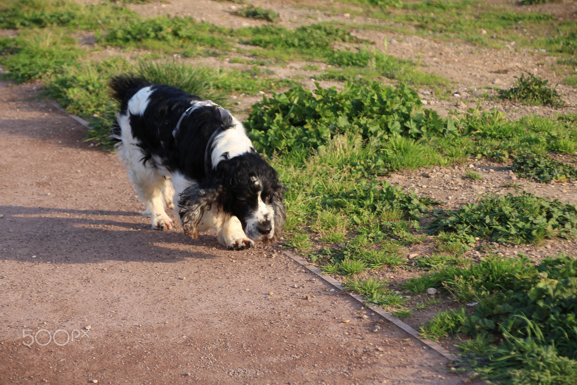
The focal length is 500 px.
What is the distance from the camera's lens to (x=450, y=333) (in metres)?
3.43

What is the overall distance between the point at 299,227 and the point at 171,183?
5.04 feet

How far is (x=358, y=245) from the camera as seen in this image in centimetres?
473

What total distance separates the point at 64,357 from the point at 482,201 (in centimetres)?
400

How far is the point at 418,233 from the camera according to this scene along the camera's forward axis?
494 cm

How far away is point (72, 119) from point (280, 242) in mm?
5426

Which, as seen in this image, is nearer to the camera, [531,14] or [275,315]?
[275,315]

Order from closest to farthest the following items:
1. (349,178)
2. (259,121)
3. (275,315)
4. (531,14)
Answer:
1. (275,315)
2. (349,178)
3. (259,121)
4. (531,14)

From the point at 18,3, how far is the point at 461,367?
15608 millimetres

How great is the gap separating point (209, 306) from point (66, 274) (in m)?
1.49

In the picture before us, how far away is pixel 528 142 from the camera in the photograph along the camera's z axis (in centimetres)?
691

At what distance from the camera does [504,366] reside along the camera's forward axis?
9.77 ft

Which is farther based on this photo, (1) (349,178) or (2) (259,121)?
(2) (259,121)

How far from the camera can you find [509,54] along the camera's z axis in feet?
41.2

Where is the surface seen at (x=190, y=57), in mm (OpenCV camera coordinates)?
(-2193, -3025, 11164)

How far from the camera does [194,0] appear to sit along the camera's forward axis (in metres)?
15.8

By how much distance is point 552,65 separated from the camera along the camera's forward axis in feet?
37.4

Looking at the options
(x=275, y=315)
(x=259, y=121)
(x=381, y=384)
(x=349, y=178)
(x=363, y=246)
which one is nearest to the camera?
(x=381, y=384)

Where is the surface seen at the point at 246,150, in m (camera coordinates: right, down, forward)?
(-0.38, -0.39, 4.57)

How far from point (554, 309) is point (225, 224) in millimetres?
2898

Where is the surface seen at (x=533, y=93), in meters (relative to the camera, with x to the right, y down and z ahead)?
(4.30, -1.74, 8.76)

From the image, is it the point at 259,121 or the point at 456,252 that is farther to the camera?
the point at 259,121

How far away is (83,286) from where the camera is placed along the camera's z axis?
432 centimetres
